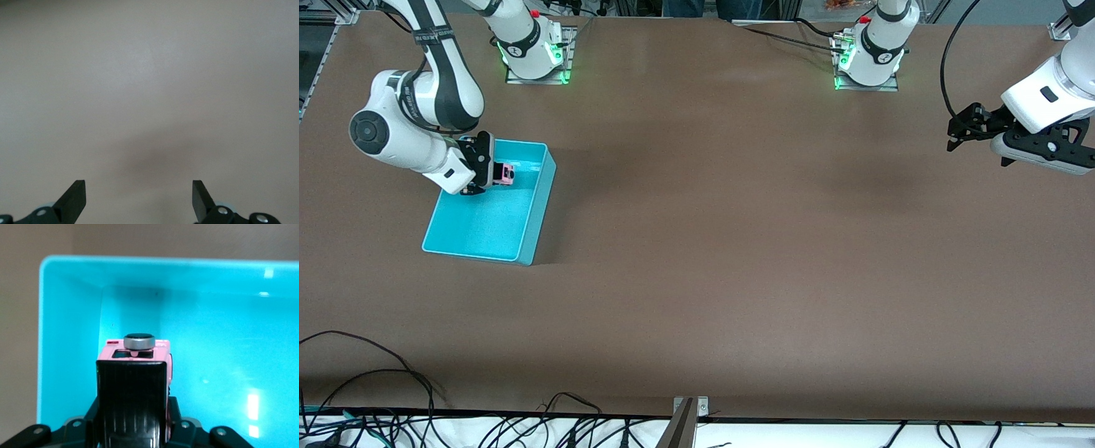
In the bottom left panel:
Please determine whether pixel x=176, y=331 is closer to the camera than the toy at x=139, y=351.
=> nope
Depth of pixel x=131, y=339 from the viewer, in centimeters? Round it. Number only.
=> 13
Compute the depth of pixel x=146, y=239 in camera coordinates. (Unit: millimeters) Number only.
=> 229
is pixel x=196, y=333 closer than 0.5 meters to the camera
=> yep
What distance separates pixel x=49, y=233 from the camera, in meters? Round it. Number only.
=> 0.26
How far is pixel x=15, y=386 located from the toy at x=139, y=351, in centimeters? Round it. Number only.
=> 26
